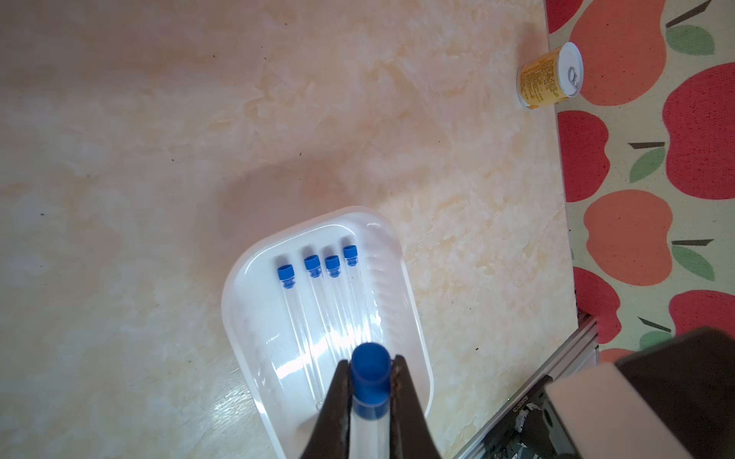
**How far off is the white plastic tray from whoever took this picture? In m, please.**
0.256

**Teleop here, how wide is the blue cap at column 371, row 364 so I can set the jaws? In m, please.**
0.012

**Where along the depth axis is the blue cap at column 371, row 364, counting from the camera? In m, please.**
0.088

